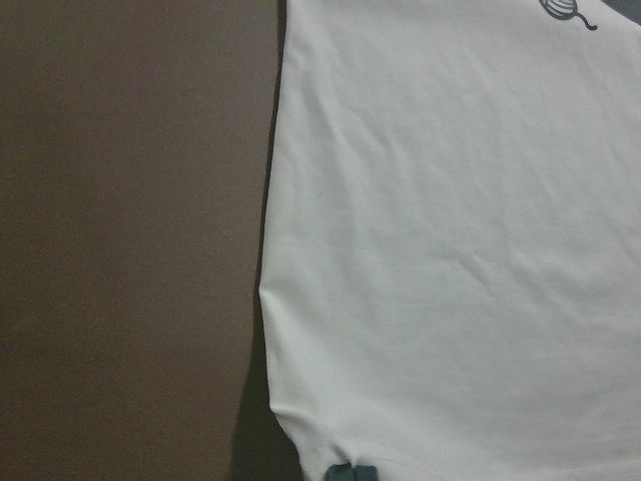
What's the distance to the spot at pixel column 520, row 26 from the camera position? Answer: The spot at pixel column 520, row 26 has a depth from the camera of 26.0 centimetres.
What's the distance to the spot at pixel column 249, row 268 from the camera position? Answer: The spot at pixel column 249, row 268 appears at a camera distance of 19.4 centimetres.
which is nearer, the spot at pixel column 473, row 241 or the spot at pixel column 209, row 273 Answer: Between the spot at pixel column 473, row 241 and the spot at pixel column 209, row 273, the one that comes first in depth is the spot at pixel column 209, row 273.
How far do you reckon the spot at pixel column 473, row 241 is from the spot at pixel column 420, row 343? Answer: The spot at pixel column 473, row 241 and the spot at pixel column 420, row 343 sit about 5.8 centimetres from each other.
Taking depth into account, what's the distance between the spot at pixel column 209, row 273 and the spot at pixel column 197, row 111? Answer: The actual distance between the spot at pixel column 209, row 273 and the spot at pixel column 197, row 111 is close to 6.8 centimetres.
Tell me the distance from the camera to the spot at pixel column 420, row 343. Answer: Relative to the camera, the spot at pixel column 420, row 343 sits at a depth of 21.3 centimetres.
